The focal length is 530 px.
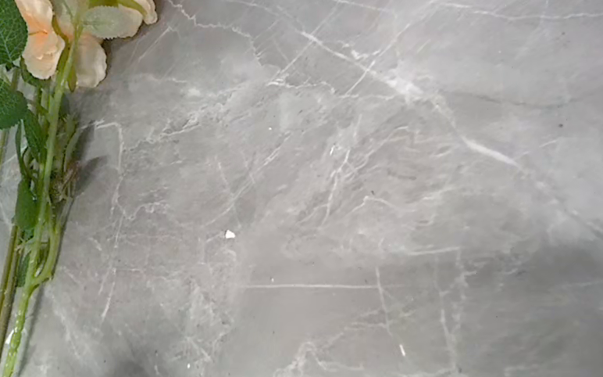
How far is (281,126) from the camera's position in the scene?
25.9 centimetres

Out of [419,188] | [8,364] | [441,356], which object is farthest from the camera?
[8,364]

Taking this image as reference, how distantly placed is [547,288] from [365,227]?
6.9cm

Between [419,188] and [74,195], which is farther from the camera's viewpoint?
[74,195]

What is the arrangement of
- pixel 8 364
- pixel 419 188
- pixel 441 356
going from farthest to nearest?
pixel 8 364
pixel 419 188
pixel 441 356

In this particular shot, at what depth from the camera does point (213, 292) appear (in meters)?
0.248

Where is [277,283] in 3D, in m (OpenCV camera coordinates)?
(-0.011, 0.040, 0.231)

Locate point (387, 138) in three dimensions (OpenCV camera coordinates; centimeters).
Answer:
(3.6, -1.9, 22.7)

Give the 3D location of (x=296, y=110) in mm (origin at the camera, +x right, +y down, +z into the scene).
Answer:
(-3, -35, 257)

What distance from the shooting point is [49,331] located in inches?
11.91

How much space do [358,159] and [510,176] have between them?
0.061m

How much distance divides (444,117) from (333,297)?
3.19 inches

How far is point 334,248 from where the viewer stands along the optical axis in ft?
0.729

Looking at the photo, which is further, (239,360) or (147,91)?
(147,91)

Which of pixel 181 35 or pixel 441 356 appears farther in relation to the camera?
pixel 181 35

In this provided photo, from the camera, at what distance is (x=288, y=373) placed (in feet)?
0.703

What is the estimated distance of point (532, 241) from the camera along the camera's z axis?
0.185 m

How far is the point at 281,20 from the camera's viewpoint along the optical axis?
283 mm

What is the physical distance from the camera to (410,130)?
0.729 ft

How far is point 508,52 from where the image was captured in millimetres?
212

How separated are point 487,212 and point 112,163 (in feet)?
0.741

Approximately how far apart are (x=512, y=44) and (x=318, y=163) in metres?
0.088

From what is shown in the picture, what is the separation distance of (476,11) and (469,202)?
0.077 m
